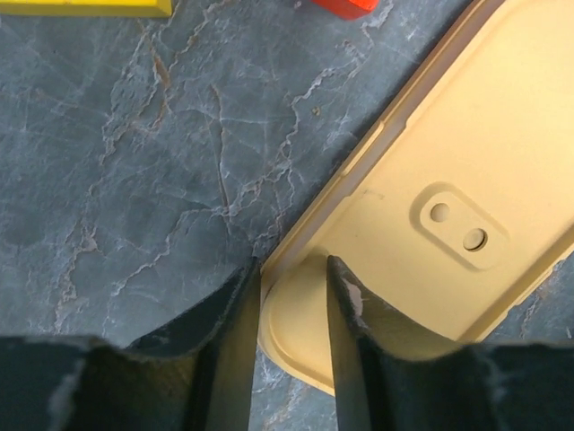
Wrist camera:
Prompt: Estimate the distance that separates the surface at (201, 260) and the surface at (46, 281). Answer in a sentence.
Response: A string stretched from the surface at (201, 260) to the surface at (46, 281) would measure 5.9 centimetres.

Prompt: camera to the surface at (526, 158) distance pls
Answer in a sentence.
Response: Measured from the camera, the surface at (526, 158) is 14.3 centimetres away.

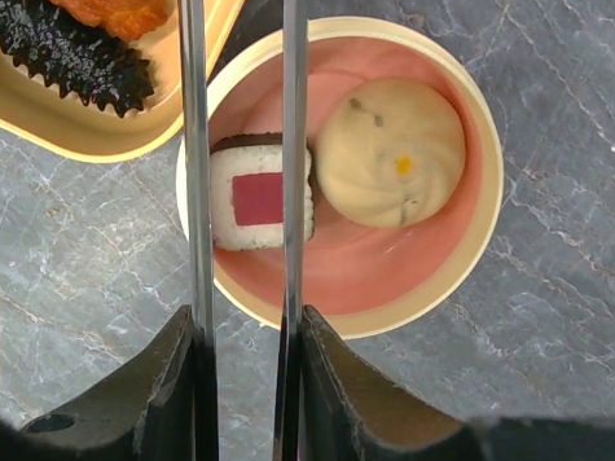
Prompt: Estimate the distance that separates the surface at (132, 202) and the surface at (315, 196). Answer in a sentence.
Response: A string stretched from the surface at (132, 202) to the surface at (315, 196) would measure 8.1 centimetres.

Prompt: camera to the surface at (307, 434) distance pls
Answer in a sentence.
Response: Measured from the camera, the surface at (307, 434) is 10.1 centimetres away.

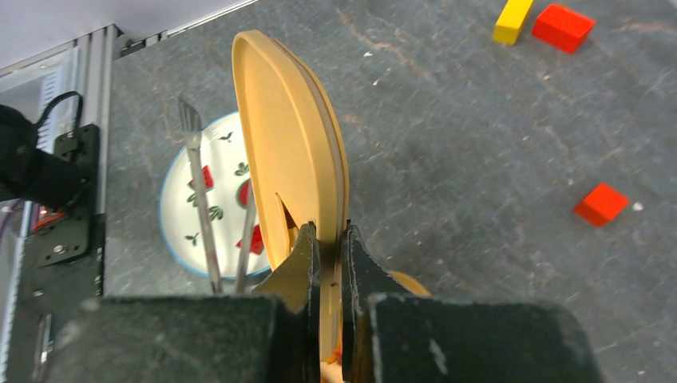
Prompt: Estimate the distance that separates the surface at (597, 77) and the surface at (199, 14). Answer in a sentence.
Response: A string stretched from the surface at (597, 77) to the surface at (199, 14) would measure 60.0 centimetres.

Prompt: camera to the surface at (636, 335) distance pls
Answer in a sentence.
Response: Measured from the camera, the surface at (636, 335) is 27.2 centimetres away.

